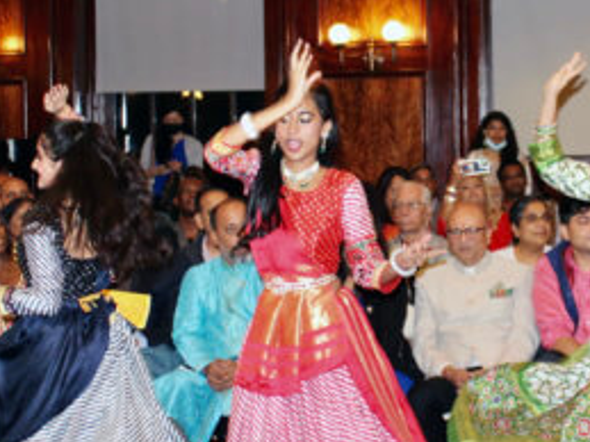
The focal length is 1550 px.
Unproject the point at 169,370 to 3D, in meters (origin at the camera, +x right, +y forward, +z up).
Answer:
(-0.50, 6.30, -0.60)

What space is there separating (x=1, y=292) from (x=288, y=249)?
965 mm

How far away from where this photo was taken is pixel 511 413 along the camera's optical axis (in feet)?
16.1

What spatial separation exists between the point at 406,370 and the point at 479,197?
1.67 meters

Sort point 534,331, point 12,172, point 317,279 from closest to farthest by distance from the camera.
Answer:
point 317,279
point 534,331
point 12,172

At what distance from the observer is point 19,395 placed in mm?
4963

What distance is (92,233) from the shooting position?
195 inches

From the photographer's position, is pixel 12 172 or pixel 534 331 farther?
pixel 12 172

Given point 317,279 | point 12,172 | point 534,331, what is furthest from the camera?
point 12,172

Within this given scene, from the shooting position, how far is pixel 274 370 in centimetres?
457

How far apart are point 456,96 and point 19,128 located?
3567 millimetres

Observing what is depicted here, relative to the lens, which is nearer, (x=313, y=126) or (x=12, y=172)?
(x=313, y=126)

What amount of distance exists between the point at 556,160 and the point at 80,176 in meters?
1.52

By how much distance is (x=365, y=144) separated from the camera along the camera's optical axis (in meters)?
12.2

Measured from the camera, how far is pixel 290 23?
12.1 meters

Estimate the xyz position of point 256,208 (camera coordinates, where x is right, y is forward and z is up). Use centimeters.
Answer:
(-12, 477, 4)

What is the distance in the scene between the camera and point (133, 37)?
1276 centimetres

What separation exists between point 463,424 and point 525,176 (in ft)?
17.3

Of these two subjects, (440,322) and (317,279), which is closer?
(317,279)

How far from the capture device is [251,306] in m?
6.26

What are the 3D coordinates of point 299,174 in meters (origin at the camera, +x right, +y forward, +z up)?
(0.01, 4.76, 0.14)

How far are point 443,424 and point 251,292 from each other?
940 millimetres

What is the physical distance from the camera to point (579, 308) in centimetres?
623
